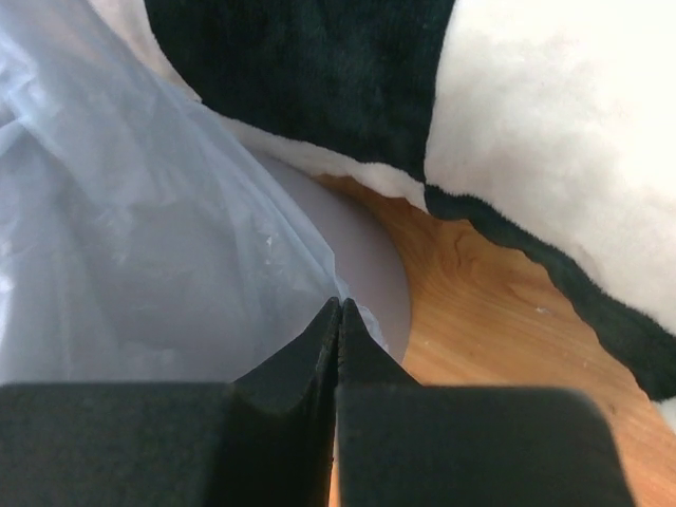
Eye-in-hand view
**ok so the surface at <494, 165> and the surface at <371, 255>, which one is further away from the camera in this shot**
surface at <371, 255>

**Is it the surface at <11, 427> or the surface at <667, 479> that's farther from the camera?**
surface at <667, 479>

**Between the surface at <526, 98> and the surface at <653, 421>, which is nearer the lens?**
surface at <526, 98>

